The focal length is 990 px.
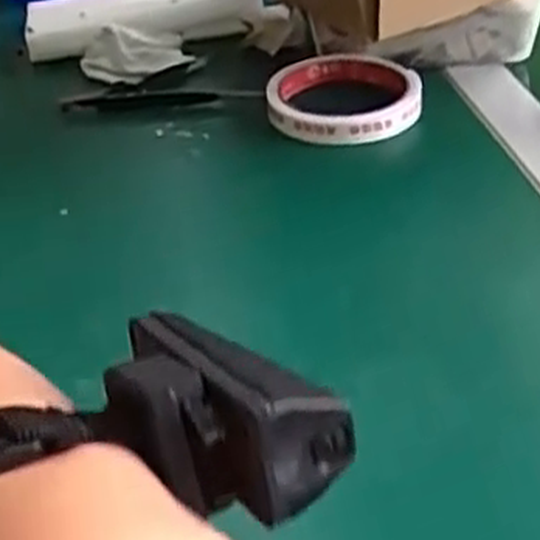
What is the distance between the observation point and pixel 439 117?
23.25 inches

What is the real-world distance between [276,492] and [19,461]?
0.059 meters

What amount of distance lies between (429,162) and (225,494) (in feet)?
1.186

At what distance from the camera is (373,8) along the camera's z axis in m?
0.510

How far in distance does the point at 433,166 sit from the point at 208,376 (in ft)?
1.141

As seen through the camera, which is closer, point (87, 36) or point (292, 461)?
point (292, 461)

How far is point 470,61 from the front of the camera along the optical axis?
24.85 inches

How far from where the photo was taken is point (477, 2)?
0.546 meters

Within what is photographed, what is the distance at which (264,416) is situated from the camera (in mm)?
226

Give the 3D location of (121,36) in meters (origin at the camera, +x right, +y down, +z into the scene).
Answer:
(-0.096, -0.151, 0.647)

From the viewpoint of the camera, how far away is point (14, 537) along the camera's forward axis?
0.652ft

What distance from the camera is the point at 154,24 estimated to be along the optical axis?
664 mm

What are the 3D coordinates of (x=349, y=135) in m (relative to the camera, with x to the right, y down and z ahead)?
(0.046, -0.077, 0.565)

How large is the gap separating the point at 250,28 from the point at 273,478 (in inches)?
19.12

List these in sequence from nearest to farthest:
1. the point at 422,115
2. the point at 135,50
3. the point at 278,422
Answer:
the point at 278,422 < the point at 422,115 < the point at 135,50

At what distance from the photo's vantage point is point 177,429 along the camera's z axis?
235 mm

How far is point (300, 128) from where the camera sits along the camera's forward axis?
0.563 m

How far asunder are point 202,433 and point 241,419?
0.035 feet

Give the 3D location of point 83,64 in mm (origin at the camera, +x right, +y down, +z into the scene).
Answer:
(-121, -134, 653)

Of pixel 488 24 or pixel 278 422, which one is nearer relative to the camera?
pixel 278 422

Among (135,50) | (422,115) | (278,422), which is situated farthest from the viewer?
(135,50)

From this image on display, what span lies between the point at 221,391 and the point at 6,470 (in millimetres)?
51
